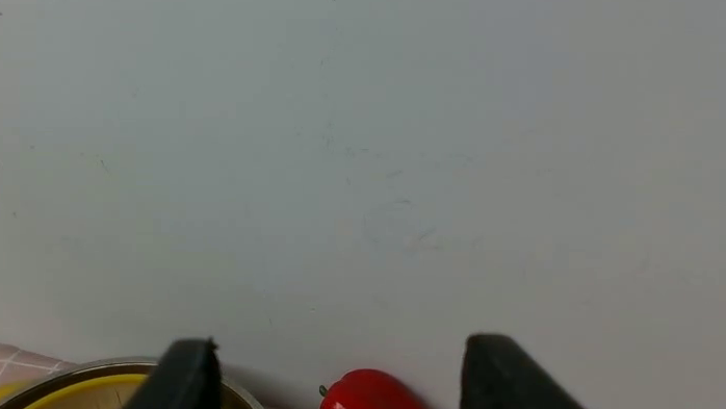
(1) Would you say the spot at x=380, y=206 sits under 0.3 metres away from the camera? Return a boolean.
Solution: False
(2) which one closer to camera, the spot at x=644, y=314 or the spot at x=97, y=301?
Solution: spot at x=644, y=314
(3) Am I right that the spot at x=91, y=132 is closer to the camera than the spot at x=589, y=121, or not? Return a boolean.
Solution: False
(4) is the spot at x=330, y=96 closer than 0.42 metres to the camera
Return a boolean.
Solution: False
(5) Less than 0.3 metres between the lens and the spot at x=359, y=116? Return a boolean.
Solution: False
